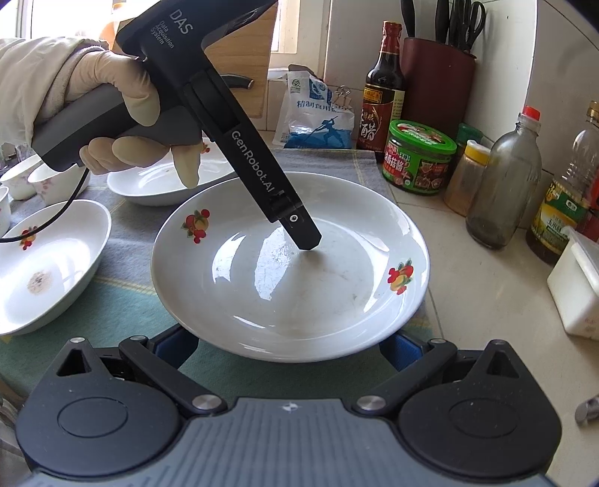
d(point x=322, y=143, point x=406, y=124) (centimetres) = 13.8
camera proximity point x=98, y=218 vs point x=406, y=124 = point x=98, y=218
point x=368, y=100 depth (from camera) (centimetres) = 38.8
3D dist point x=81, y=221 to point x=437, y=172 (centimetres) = 44.4
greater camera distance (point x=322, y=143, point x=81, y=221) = point x=322, y=143
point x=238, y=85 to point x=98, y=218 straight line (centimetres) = 31.7
